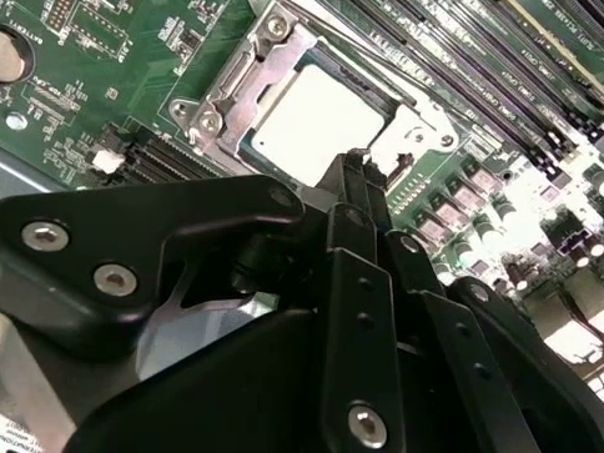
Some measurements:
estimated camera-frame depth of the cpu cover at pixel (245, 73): 18 cm
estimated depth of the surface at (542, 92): 19 cm
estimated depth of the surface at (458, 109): 19 cm
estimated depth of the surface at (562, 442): 9 cm
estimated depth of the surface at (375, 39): 18 cm
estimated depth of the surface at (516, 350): 10 cm
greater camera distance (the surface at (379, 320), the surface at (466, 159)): the surface at (466, 159)
